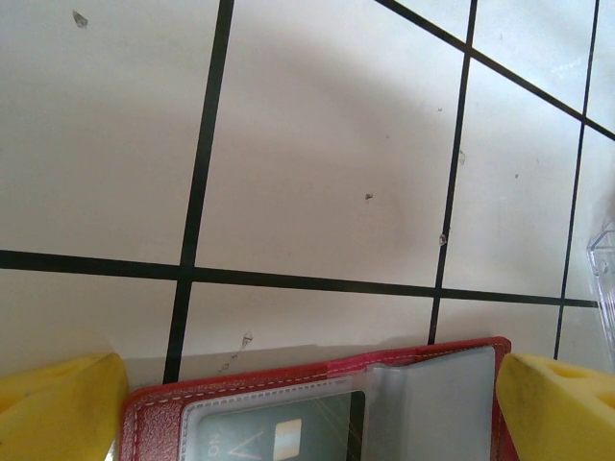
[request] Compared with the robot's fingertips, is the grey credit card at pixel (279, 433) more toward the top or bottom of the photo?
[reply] Bottom.
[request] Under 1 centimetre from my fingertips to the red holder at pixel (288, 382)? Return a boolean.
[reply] False
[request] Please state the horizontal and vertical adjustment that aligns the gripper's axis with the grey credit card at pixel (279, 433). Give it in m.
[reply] Left by 0.009 metres and down by 0.031 metres.
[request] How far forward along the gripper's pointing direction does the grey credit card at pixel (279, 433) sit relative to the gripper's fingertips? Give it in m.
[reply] About 0.005 metres.
